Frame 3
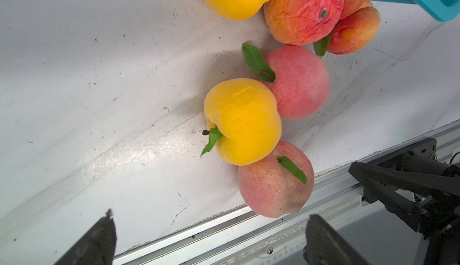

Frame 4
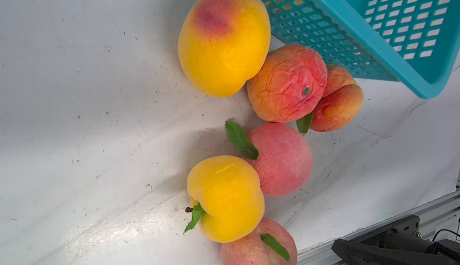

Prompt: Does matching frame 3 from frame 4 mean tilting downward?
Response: yes

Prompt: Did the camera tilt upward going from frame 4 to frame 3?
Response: no

